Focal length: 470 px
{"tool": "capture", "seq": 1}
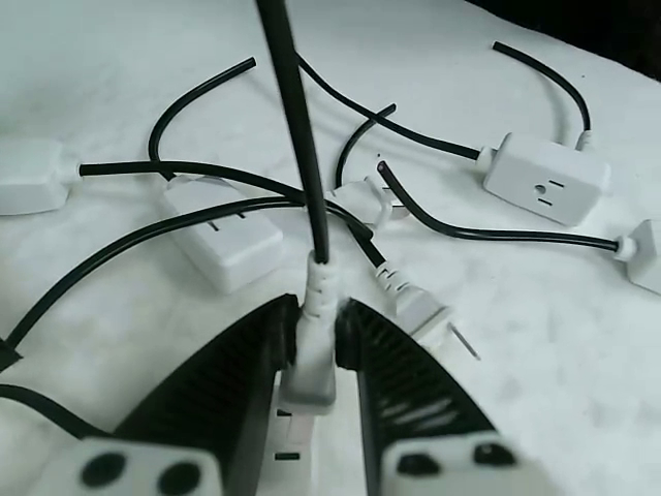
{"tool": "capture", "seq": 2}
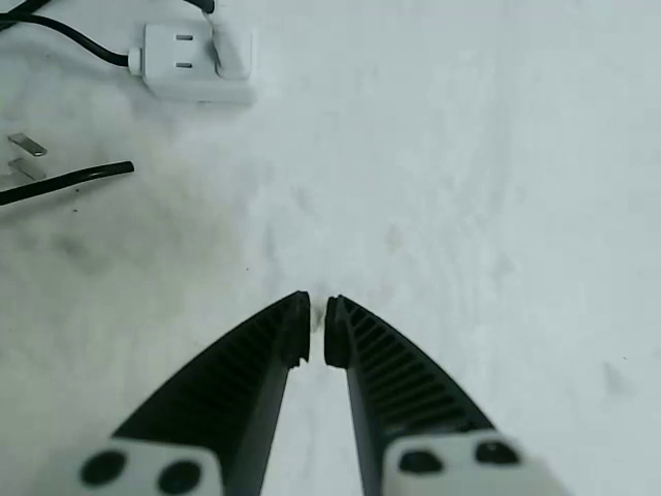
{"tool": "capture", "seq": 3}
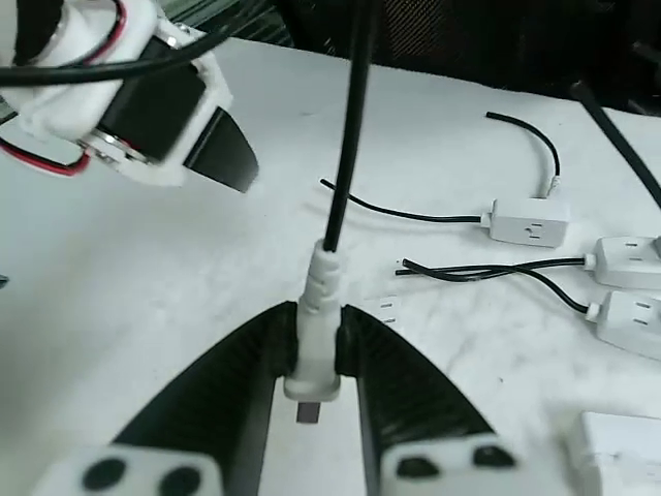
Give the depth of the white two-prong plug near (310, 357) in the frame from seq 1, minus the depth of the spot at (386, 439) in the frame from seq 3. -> 44mm
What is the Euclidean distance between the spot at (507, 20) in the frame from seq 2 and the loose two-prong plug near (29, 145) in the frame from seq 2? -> 225mm
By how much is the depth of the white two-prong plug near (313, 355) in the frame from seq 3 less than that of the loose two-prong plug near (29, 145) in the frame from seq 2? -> 78mm
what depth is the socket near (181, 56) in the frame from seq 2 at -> 196mm
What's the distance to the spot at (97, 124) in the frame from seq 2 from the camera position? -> 213mm
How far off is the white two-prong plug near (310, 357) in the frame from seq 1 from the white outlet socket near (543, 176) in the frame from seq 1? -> 146mm
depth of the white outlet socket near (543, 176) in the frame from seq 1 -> 212mm
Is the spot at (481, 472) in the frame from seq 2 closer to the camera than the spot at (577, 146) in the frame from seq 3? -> Yep
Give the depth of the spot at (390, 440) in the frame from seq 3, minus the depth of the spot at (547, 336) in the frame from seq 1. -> -104mm
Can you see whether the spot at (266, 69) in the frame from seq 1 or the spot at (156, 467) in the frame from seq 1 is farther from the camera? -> The spot at (266, 69) in the frame from seq 1
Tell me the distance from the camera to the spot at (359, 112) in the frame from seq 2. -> 217mm
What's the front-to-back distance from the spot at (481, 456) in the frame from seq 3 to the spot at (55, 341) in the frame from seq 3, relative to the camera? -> 270mm
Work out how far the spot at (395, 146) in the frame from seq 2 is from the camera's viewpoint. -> 217mm
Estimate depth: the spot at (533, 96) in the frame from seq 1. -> 308mm
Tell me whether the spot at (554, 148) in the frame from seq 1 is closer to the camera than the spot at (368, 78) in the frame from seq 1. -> Yep
